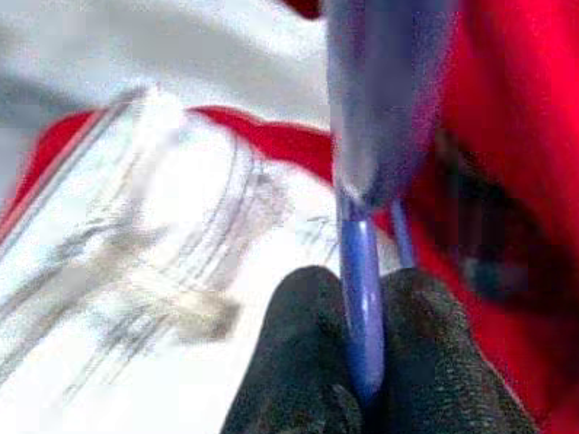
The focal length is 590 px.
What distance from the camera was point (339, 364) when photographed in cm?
6.7

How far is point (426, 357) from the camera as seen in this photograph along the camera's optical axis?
0.220 feet

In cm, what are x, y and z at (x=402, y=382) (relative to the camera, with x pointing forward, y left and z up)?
(6.6, -1.3, -1.9)

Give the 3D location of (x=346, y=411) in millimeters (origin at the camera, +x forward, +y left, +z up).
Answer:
(62, -6, -21)

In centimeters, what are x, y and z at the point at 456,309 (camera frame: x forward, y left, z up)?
(7.7, -2.2, -1.3)

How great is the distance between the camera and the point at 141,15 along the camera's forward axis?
42.6cm

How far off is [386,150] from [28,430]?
11.8 cm

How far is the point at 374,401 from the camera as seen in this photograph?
0.068 meters

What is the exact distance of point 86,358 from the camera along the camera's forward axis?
5.74 inches

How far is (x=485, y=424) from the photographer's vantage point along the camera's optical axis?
0.191ft

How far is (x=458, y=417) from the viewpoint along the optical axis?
0.059 metres

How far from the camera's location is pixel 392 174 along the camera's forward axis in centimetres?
6.0

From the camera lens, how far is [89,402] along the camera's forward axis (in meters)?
0.141
